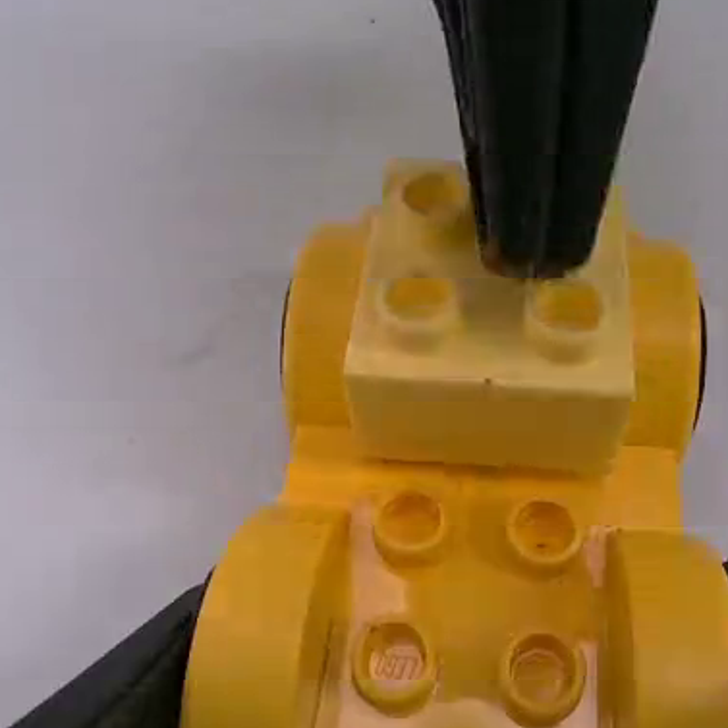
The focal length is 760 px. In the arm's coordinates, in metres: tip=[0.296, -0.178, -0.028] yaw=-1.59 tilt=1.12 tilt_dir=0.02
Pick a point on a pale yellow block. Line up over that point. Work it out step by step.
Pale yellow block: pixel (487, 416)
Spot straight below the gripper: (464, 620)
Error right in the image ≈ 0.004 m
Error up in the image ≈ 0.017 m
Image right, in the arm's axes = (cos(yaw), sin(yaw)) = (cos(-1.59), sin(-1.59)) = (-0.019, -1.000)
Image up, in the arm's axes = (-sin(yaw), cos(yaw)) = (1.000, -0.019)
Move = error right × image right + error up × image up = 0.004 × (-0.019, -1.000) + 0.017 × (1.000, -0.019) = (0.017, -0.004) m
Target = tip + move = (0.296, -0.178) + (0.017, -0.004) = (0.313, -0.182) m
Length of the move = √(0.017² + (-0.004)²) = 0.017 m
Lined up to begin with (within 0.02 m)? 0.017 < 0.02, so yes
